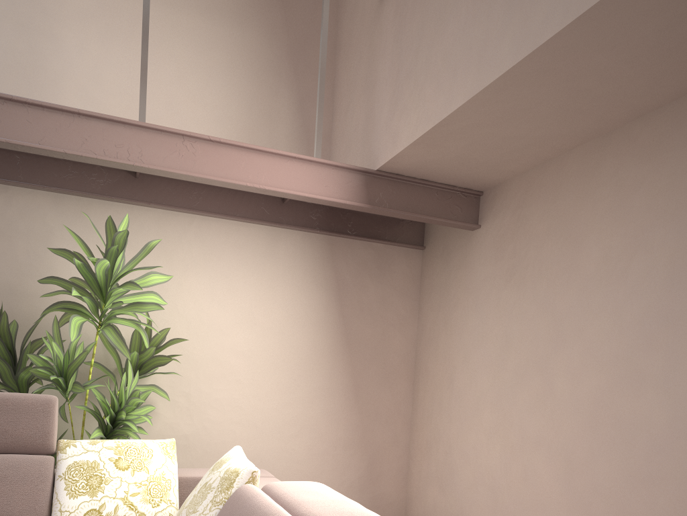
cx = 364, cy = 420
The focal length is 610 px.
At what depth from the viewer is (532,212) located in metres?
3.12

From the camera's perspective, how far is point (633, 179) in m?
2.51

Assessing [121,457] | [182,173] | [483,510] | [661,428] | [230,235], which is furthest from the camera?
[230,235]

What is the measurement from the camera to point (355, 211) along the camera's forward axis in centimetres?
402

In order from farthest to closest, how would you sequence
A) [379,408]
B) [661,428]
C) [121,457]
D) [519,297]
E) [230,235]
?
[379,408] > [230,235] > [519,297] > [121,457] > [661,428]

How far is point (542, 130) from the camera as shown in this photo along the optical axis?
8.75 ft

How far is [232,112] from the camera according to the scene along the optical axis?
12.4 ft

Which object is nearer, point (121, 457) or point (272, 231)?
point (121, 457)

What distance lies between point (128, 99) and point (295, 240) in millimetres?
1235

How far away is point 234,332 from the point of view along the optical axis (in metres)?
3.81

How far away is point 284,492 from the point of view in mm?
2079

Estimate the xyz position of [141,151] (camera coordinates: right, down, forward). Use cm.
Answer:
(-105, -127, 288)

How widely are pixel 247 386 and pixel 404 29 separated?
7.01ft

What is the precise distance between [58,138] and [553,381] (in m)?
2.54

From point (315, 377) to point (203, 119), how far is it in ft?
5.65

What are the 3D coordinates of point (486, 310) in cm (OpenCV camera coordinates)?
(70, -63, 348)

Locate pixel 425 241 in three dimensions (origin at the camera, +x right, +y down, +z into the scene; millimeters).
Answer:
(422, -1239, 4211)

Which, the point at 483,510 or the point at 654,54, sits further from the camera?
the point at 483,510

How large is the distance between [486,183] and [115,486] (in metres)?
2.50

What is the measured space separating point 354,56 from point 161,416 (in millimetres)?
2463

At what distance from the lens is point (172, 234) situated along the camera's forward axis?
362cm

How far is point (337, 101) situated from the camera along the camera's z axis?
3.93 metres

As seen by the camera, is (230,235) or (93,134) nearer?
(93,134)
